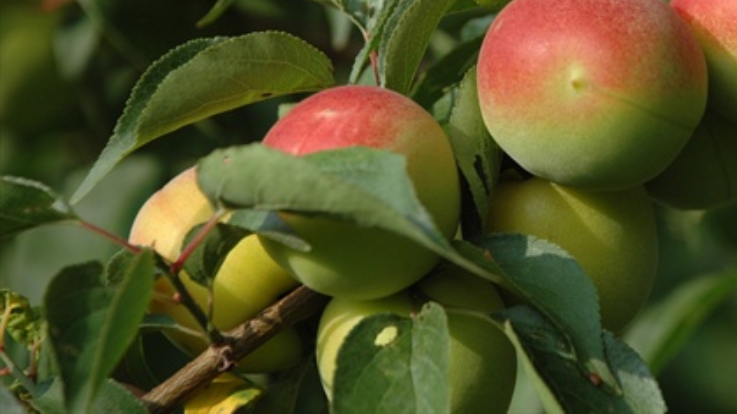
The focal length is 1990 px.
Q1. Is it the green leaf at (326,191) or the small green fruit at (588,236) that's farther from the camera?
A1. small green fruit

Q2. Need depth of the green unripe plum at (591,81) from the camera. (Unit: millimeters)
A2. 353

